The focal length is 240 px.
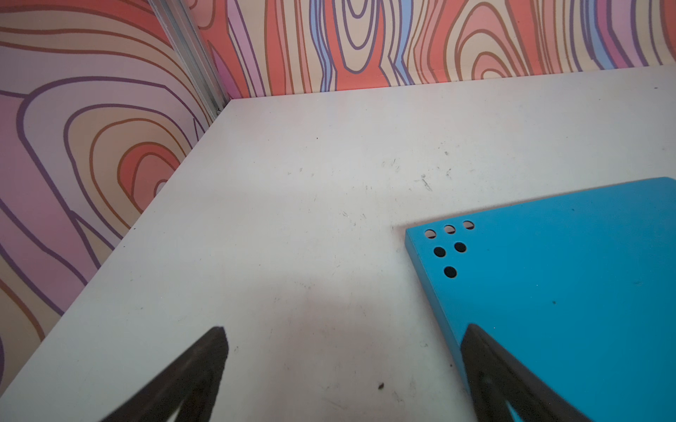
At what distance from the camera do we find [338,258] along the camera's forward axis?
0.196m

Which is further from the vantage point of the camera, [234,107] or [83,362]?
[234,107]

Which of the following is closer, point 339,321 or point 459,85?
point 339,321

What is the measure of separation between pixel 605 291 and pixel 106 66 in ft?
1.674

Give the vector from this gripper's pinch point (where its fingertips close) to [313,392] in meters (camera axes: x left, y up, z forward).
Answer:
(0.015, -0.053, 0.048)

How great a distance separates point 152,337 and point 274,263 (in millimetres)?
99

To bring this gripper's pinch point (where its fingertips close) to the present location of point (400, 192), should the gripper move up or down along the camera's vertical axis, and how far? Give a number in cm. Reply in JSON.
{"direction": "up", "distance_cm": 6.5}

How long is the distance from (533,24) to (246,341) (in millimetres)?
506

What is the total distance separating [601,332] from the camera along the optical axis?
13.0cm

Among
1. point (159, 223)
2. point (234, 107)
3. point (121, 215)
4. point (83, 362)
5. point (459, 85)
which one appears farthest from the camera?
point (234, 107)

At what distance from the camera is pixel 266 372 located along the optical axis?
0.151m

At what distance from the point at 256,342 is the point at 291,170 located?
0.172 m

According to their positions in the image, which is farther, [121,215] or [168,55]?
[168,55]

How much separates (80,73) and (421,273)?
15.81 inches

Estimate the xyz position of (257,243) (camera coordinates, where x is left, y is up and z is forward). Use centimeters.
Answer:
(7.5, -3.0, 21.6)

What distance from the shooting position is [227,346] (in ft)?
0.320

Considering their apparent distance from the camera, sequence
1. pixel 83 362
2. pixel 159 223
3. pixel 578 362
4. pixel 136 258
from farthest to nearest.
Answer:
pixel 159 223 → pixel 136 258 → pixel 83 362 → pixel 578 362

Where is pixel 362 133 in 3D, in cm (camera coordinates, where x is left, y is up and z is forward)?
(-2.8, 8.9, 30.5)

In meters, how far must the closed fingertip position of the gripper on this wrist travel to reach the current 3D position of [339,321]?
0.074

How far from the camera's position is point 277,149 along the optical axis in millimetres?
308

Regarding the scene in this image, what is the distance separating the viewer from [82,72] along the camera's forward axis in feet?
0.859

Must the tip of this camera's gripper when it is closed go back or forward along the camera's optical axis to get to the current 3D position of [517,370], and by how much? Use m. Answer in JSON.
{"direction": "back", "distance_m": 0.024}

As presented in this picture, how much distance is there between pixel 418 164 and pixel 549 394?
0.705 ft

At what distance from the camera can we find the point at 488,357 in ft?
0.256

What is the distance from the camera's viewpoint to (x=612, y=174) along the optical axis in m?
0.214

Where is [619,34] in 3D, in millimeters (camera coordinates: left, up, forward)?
(-394, 229, 332)

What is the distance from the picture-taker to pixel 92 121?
0.889 feet
